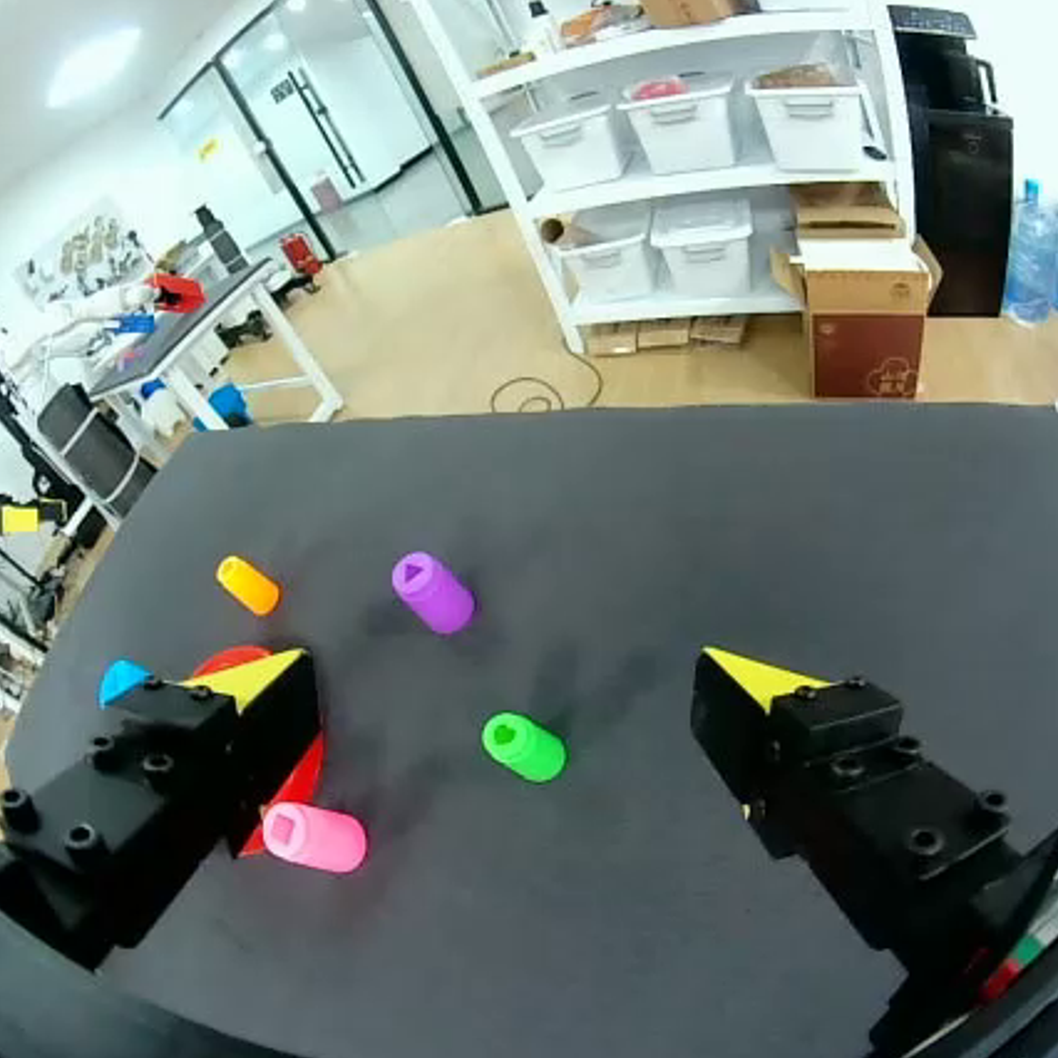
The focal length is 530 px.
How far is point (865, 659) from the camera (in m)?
0.228
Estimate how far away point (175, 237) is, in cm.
311.6
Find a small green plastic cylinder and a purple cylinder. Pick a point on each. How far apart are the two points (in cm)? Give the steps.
Small green plastic cylinder: at (515, 741), depth ~ 22.6 cm
Purple cylinder: at (420, 579), depth ~ 31.6 cm
Gap across the image ~ 8.5 cm
Depth gap = 31.6 - 22.6 = 9.0 cm
Straight-line distance = sqrt(gap across the image**2 + depth gap**2) = sqrt(8.5**2 + 9.0**2) = 12.4 cm
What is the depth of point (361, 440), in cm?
54.4
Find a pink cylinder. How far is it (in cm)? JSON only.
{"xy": [329, 840], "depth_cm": 22.7}
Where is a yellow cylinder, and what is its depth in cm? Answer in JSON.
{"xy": [239, 577], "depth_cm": 40.0}
